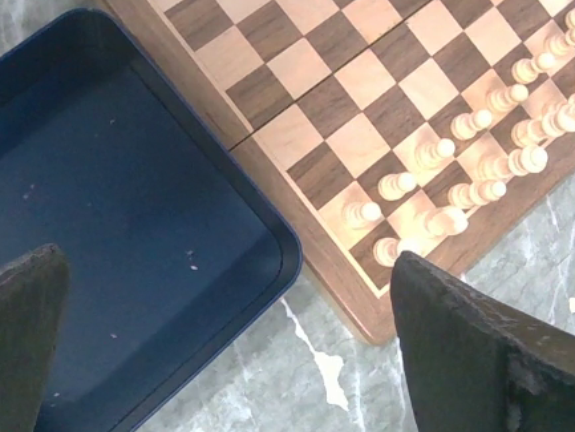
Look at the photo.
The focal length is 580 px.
Q1. How far away is the dark blue tray @ [61, 200] from the hand's fingertips?
A1. I estimate 8.4in.

